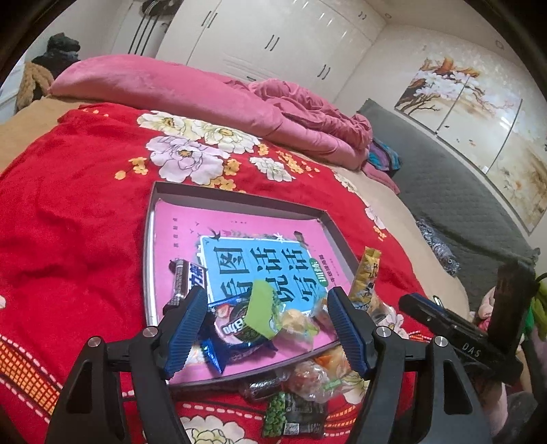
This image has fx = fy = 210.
the surface at (381, 191) camera depth = 1110 mm
depth excess of the tall yellow snack pack near (366, 275) over the green snack pack near (262, 309) = 49 mm
distant one of the grey tray near (239, 200), the blue cookie pack near (236, 328) = the grey tray
direct distance the tall yellow snack pack near (366, 275)–the grey tray near (239, 200) = 204 mm
distance from camera to the surface at (233, 75) = 1944 mm
